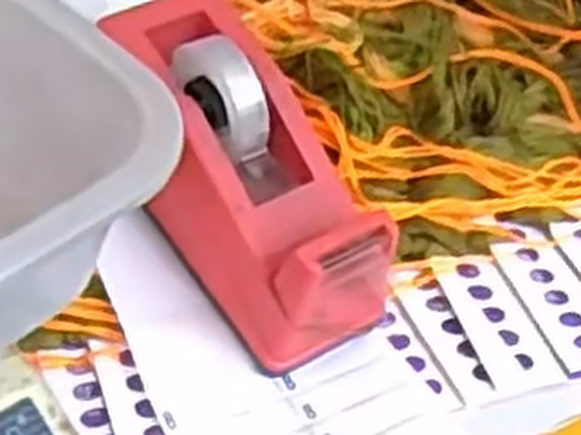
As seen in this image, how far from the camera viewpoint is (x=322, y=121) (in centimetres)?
51.9

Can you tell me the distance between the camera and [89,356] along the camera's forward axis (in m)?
0.469

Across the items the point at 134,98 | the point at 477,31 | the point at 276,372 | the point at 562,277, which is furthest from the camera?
the point at 477,31

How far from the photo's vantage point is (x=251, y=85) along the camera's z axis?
17.75 inches

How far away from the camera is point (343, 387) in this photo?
0.464m

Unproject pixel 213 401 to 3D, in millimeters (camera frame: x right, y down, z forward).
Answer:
(-30, 71, 448)

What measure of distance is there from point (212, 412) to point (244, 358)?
0.097 feet

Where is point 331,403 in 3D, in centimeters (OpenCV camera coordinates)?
(1.6, 7.3, 45.8)

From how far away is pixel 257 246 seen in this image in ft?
1.466

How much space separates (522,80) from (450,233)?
0.090 meters

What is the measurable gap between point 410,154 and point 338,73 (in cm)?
4.9

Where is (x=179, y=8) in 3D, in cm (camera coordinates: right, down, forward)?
(-4.6, -8.6, 48.6)

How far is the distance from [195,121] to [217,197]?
0.030 metres

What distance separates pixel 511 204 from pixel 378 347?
0.338 feet

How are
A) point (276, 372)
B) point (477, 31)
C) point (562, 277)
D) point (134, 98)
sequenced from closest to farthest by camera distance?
1. point (134, 98)
2. point (276, 372)
3. point (562, 277)
4. point (477, 31)

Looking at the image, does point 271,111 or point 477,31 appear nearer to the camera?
point 271,111

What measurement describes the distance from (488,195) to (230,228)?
0.462 ft

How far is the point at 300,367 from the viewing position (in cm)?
47.2

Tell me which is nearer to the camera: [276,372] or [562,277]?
[276,372]

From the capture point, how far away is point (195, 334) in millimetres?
464

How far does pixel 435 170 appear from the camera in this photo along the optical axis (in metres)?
0.528

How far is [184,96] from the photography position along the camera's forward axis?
457 mm
